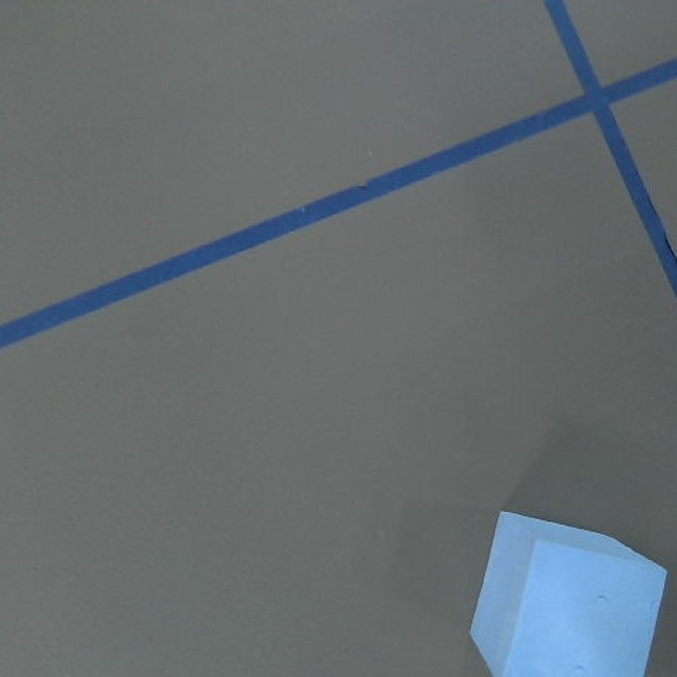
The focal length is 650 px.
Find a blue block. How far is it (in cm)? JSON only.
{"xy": [570, 600], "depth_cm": 27.5}
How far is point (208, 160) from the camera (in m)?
0.327
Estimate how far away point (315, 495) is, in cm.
32.8
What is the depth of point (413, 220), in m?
0.338
